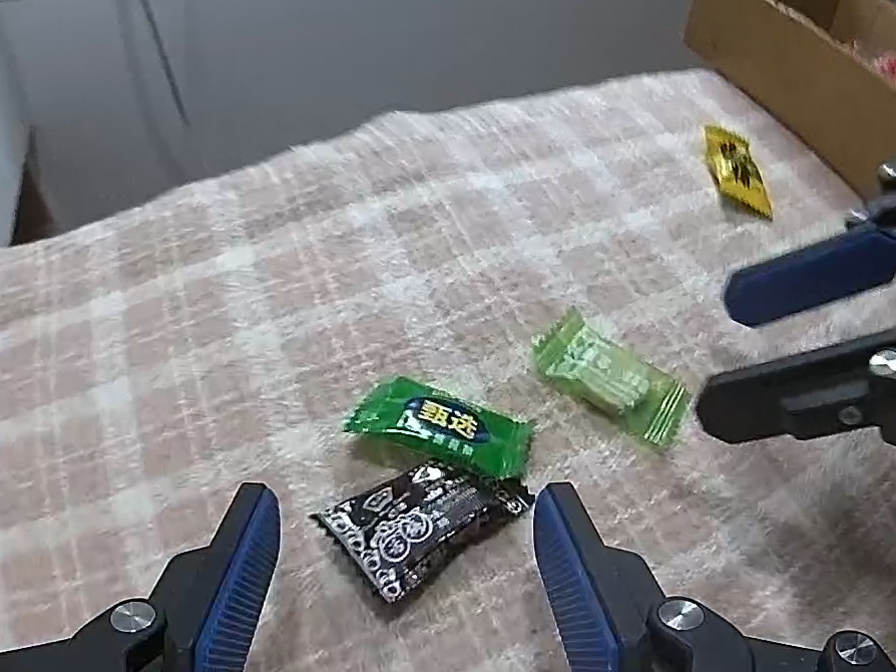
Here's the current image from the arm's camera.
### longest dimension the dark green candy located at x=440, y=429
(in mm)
46 mm

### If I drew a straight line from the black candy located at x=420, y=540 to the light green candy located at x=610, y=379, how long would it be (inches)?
2.8 in

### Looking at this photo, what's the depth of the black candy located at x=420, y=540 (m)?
0.134 m

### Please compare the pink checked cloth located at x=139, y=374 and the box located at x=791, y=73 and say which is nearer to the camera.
the pink checked cloth

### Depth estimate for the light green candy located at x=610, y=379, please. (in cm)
16.8 cm

